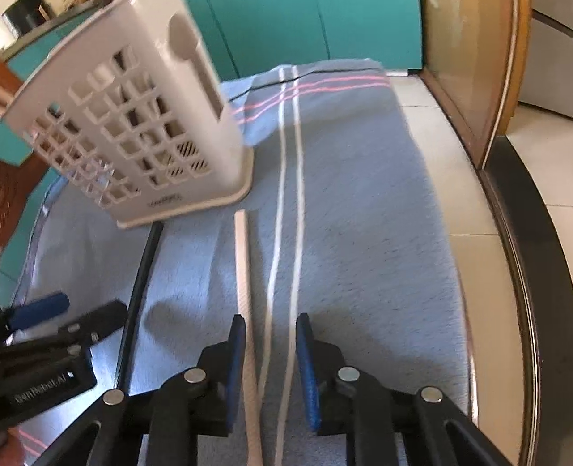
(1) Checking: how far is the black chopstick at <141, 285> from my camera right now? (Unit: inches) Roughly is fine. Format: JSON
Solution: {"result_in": 7}
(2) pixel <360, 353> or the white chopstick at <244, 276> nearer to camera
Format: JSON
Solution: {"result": "pixel <360, 353>"}
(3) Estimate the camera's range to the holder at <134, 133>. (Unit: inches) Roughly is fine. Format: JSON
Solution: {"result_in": 5}
